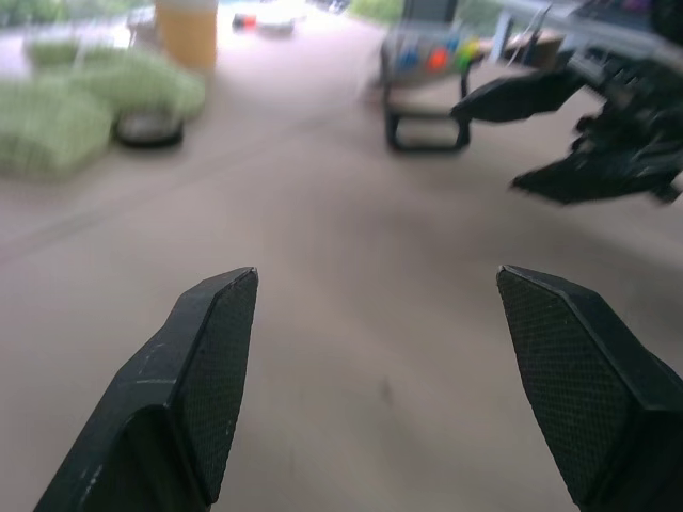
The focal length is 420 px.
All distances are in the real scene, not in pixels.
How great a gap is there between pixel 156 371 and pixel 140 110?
35.3 cm

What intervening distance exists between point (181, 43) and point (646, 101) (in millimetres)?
413

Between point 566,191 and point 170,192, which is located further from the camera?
point 170,192

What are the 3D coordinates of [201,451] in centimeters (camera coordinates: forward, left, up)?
(6.4, 2.1, -3.0)

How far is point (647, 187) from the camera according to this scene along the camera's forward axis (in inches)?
8.96

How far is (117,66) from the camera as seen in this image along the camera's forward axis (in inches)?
13.64

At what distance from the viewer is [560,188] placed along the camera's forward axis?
0.231 metres

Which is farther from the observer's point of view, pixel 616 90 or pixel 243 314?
pixel 616 90

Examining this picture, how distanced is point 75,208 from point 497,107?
0.295m

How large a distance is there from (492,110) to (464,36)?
0.099 metres

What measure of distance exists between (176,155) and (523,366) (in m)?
0.346

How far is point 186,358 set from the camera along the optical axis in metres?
0.063

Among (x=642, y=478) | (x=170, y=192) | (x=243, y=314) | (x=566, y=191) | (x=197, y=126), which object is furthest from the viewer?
(x=197, y=126)

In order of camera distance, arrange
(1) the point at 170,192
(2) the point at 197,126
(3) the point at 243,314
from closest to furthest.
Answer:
(3) the point at 243,314
(1) the point at 170,192
(2) the point at 197,126

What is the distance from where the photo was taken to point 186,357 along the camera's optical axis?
0.063 m

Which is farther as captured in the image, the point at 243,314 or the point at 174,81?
the point at 174,81

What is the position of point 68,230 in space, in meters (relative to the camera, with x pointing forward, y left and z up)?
(0.272, 0.177, 0.018)

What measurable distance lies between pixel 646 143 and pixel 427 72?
17.7 centimetres

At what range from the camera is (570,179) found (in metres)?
0.226

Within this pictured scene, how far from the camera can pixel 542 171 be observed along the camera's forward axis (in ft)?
0.761

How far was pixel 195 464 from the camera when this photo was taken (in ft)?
0.206

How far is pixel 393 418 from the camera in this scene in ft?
0.605

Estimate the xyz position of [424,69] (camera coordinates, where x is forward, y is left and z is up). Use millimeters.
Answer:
(344, -68, 155)
